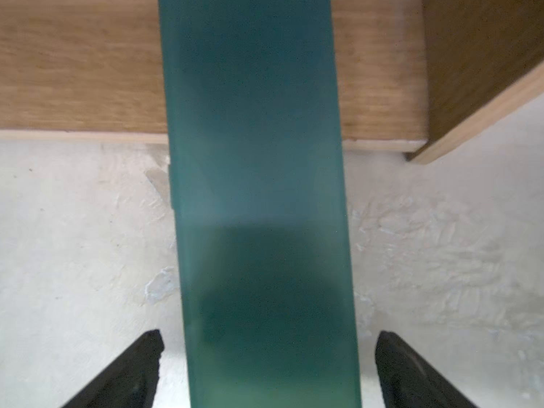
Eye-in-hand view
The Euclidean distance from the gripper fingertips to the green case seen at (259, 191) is 5.7 cm.
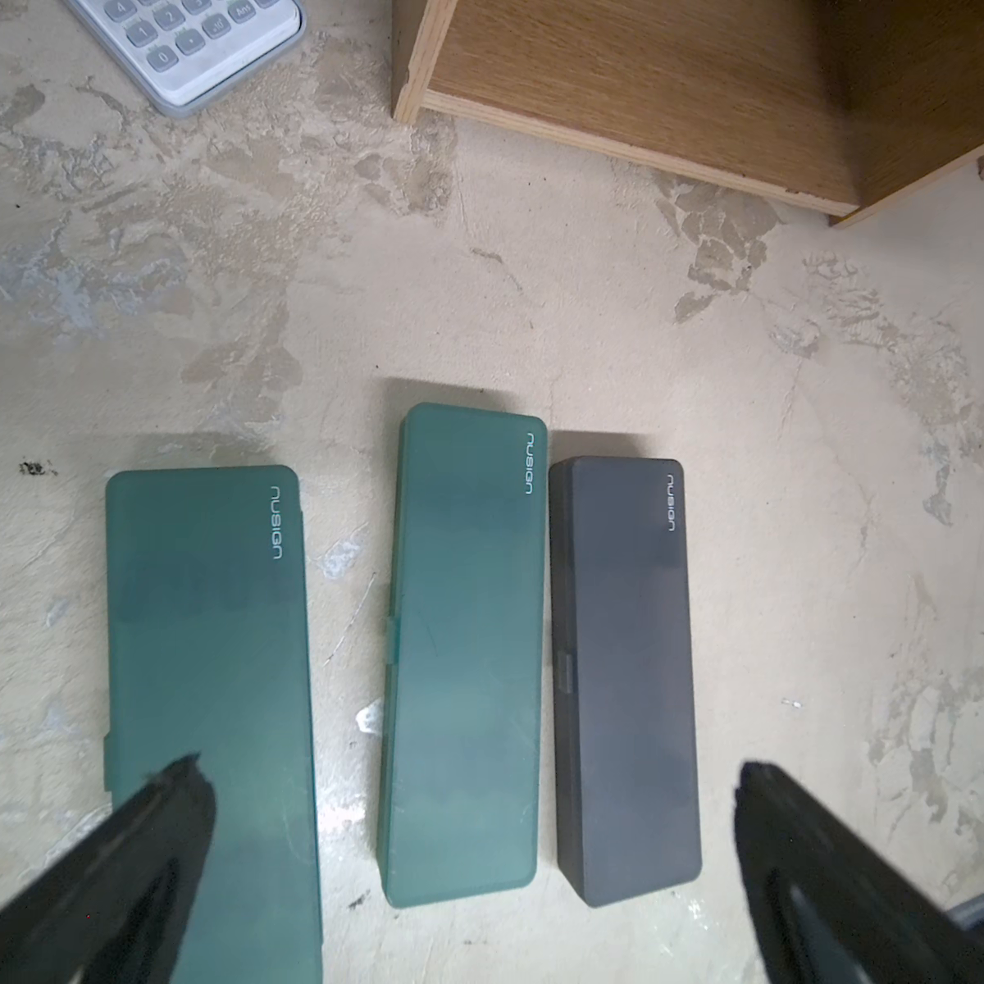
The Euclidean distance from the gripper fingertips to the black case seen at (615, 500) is 19.3 cm.
